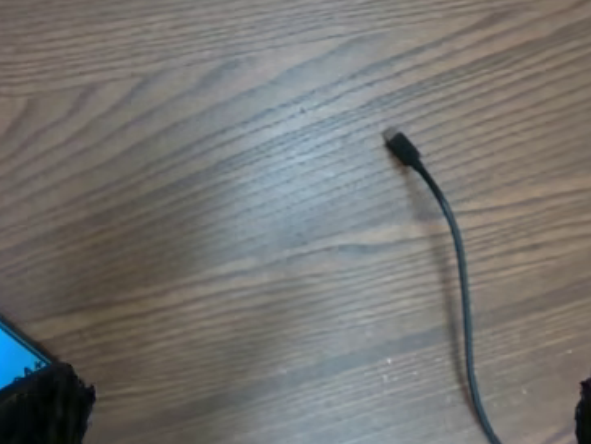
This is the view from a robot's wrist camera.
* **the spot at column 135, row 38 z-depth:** 312 mm
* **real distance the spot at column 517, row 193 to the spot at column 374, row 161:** 102 mm
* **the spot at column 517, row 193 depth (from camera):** 342 mm
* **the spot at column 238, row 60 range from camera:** 320 mm
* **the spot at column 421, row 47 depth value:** 334 mm
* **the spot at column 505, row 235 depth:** 342 mm
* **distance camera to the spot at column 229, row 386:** 320 mm
